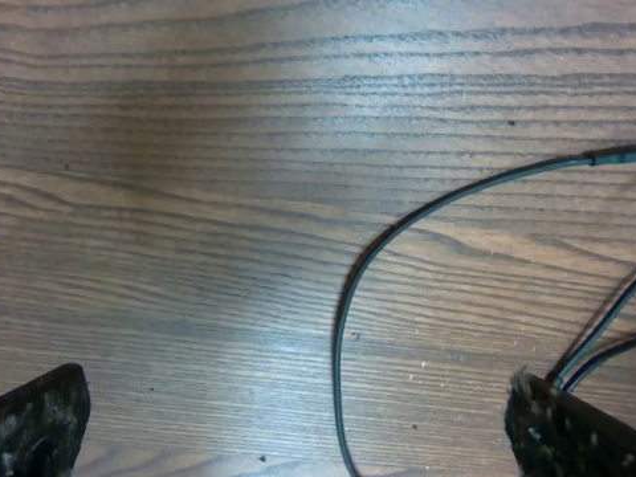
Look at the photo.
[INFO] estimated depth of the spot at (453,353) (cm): 24.8
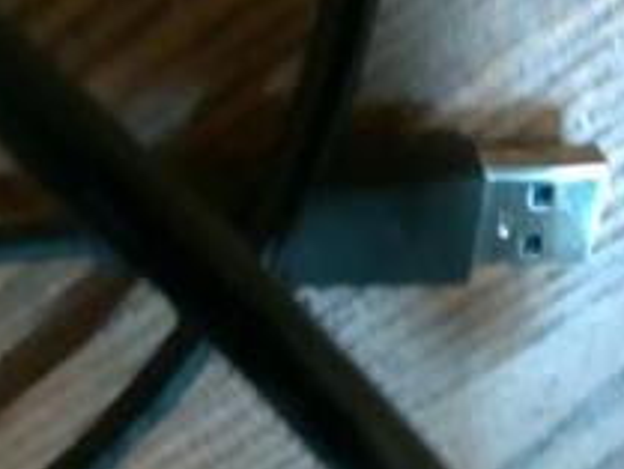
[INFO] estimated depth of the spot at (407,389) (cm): 11.4
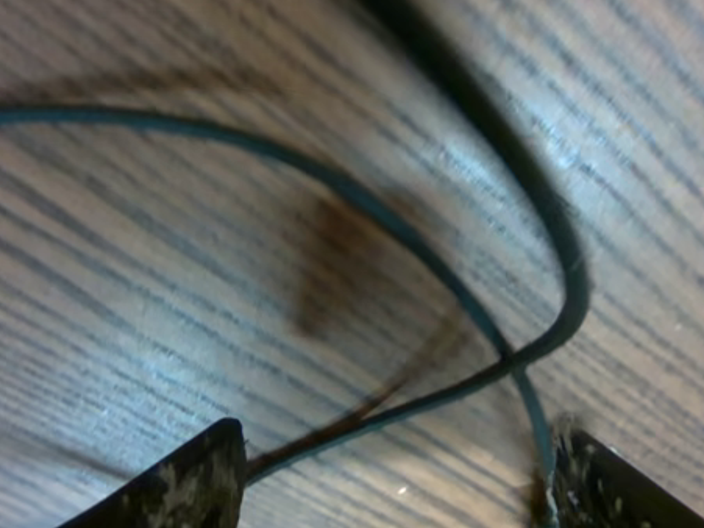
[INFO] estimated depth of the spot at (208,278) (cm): 11.6
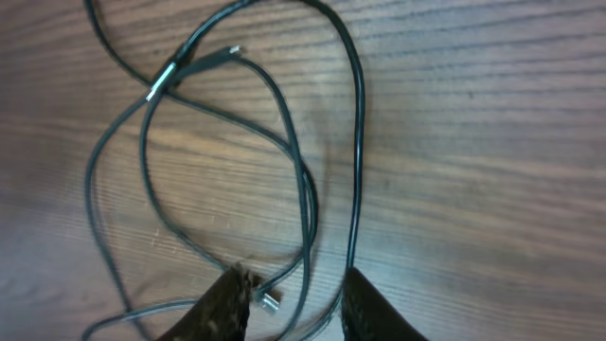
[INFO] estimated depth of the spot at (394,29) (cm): 17.0
